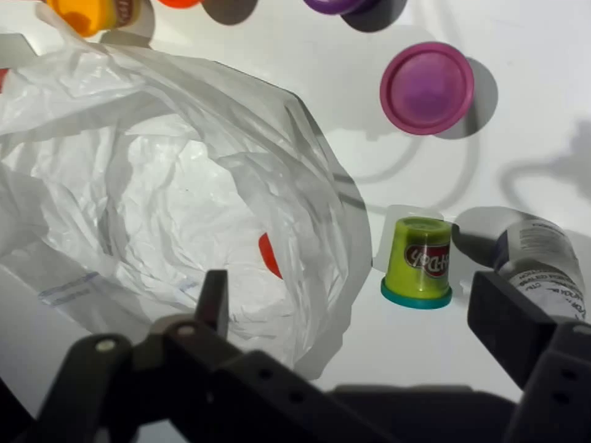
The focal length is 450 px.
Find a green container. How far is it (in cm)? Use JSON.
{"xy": [415, 285], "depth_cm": 29.8}
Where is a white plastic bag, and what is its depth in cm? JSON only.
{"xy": [152, 159], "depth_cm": 41.5}
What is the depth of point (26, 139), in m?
0.354
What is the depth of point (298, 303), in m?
0.337
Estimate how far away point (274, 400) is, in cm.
8.4
